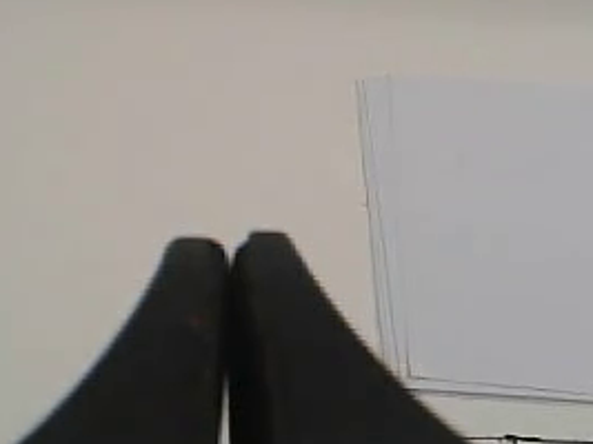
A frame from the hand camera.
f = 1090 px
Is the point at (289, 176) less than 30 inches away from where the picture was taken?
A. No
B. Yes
B. Yes
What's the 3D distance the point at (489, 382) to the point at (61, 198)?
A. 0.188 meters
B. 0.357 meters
A. 0.188 meters
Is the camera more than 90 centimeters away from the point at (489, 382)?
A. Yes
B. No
B. No
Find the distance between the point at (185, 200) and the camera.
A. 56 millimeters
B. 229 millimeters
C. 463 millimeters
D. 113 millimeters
C. 463 millimeters
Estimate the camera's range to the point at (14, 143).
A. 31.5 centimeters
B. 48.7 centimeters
B. 48.7 centimeters
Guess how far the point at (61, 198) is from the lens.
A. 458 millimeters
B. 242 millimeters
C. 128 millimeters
A. 458 millimeters
